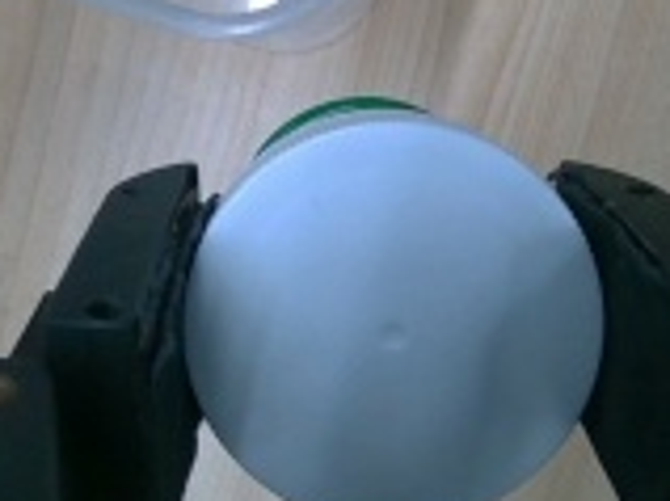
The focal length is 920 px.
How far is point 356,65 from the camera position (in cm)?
27.2

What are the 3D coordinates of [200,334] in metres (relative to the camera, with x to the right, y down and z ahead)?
(-0.012, 0.007, 0.082)

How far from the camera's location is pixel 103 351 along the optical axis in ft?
0.229

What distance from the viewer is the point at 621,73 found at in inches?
10.49

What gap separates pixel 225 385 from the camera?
8.2cm

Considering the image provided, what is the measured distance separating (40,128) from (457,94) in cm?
13.0

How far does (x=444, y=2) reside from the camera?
0.879 ft

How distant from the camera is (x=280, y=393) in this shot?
81 mm

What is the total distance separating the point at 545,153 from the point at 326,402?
20.5 cm

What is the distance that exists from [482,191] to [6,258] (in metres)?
0.240

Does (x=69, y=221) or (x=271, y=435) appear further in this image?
(x=69, y=221)

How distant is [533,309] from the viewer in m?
0.081

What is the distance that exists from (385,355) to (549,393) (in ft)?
0.050

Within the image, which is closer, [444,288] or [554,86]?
[444,288]

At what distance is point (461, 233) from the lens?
0.260 feet

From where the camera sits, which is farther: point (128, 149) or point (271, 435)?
point (128, 149)

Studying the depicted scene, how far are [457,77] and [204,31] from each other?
0.078 m

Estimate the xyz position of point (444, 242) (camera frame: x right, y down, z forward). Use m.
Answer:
(0.009, -0.001, 0.079)

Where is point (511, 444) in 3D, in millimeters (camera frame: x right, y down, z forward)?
(15, 17, 83)

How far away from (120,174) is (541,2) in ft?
0.450

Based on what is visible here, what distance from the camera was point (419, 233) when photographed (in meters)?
0.079
